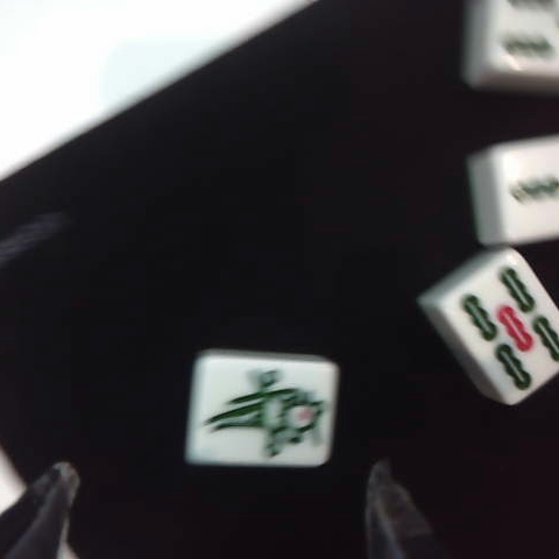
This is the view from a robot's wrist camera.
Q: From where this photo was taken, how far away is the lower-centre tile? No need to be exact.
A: about 0.17 m
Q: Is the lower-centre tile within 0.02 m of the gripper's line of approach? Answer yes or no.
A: no
